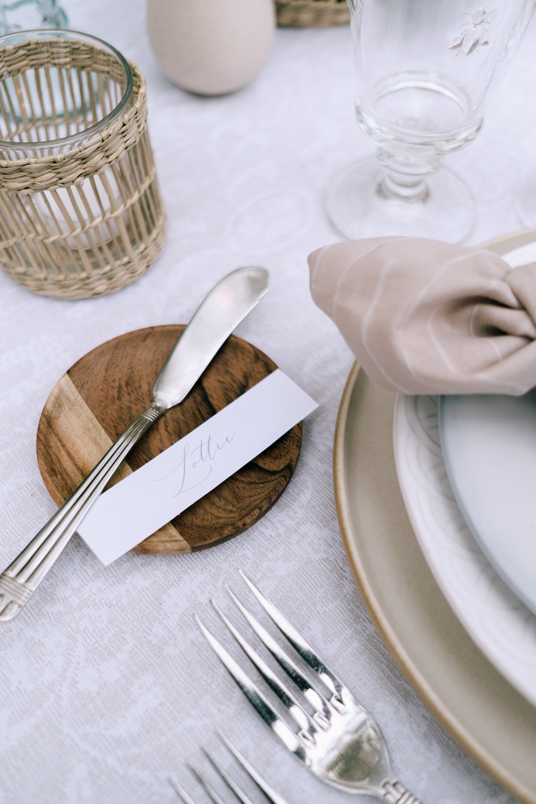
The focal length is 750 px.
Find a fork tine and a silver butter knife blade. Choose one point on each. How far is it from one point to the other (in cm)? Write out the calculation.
Fork tine: at (253, 695), depth ~ 23.6 cm
Silver butter knife blade: at (209, 332), depth ~ 30.4 cm
Difference across the image ~ 12.2 cm
Depth difference = 30.4 - 23.6 = 6.8 cm
Distance = sqrt(difference across the image**2 + depth difference**2) = sqrt(12.2**2 + 6.8**2) = 14.0 cm
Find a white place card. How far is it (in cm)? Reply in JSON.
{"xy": [194, 466], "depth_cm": 27.3}
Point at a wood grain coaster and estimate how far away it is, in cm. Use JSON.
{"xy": [126, 397], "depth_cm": 29.2}
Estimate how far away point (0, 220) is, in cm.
29.4
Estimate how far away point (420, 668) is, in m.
0.221
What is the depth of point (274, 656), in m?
0.242
